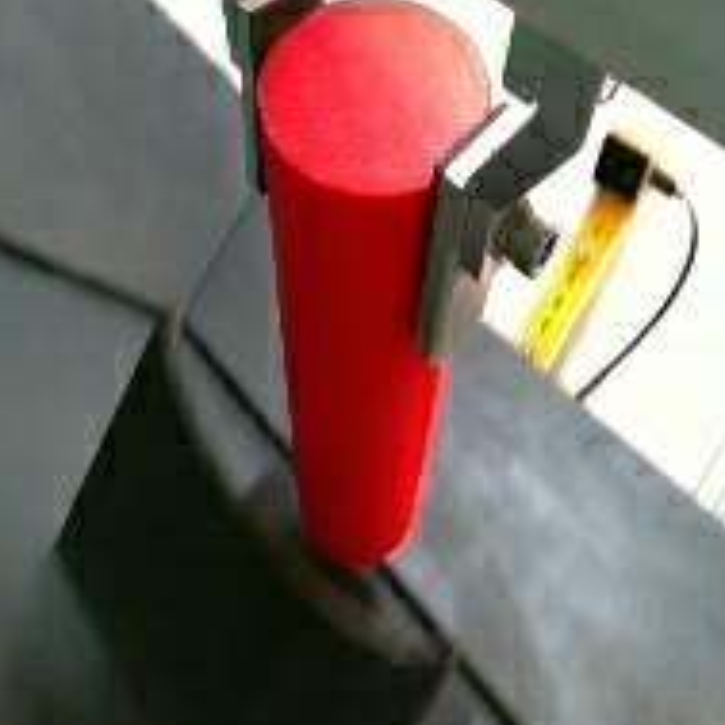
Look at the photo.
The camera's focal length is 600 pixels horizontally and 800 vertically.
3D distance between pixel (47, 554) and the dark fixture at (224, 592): 7.2 centimetres
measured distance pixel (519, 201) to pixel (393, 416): 6.2 centimetres
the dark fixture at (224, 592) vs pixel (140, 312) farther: pixel (140, 312)
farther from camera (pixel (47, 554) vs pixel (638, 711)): pixel (638, 711)
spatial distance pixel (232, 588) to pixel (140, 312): 32.9 centimetres
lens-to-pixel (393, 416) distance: 15.7 centimetres
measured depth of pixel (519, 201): 10.8 centimetres
